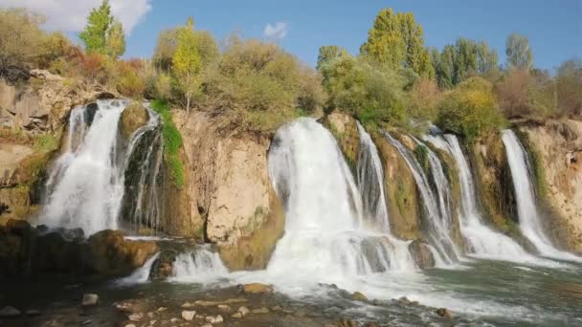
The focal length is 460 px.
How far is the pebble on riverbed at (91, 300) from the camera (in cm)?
1021.9
